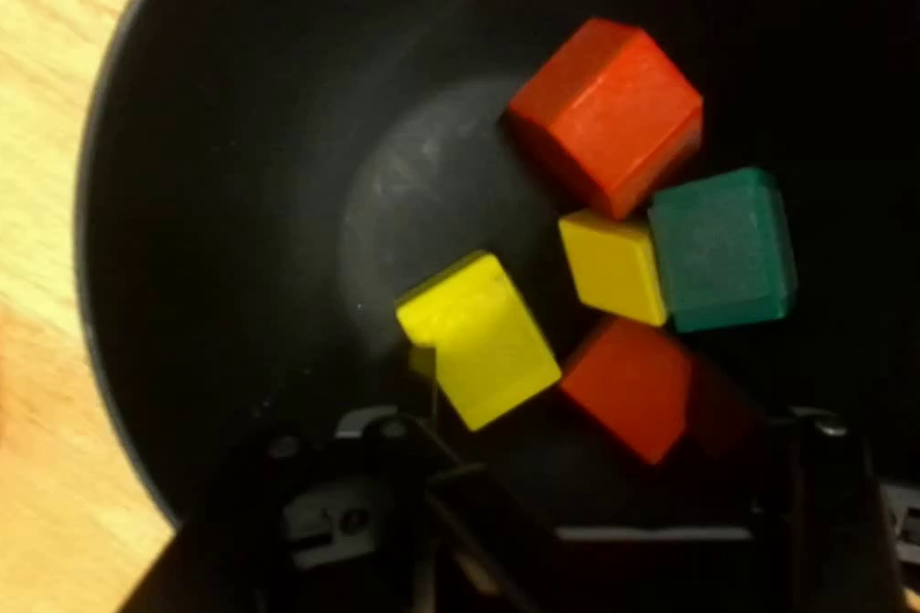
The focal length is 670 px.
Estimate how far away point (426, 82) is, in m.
0.166
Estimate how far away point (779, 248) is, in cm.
15.1
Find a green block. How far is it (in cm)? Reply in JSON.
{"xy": [724, 254], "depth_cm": 15.2}
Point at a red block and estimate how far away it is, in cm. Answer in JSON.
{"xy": [633, 385], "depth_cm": 17.1}
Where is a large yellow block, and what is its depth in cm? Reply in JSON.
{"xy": [488, 336], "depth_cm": 16.4}
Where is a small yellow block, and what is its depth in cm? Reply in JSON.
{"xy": [611, 264], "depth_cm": 16.2}
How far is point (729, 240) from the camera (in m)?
0.151
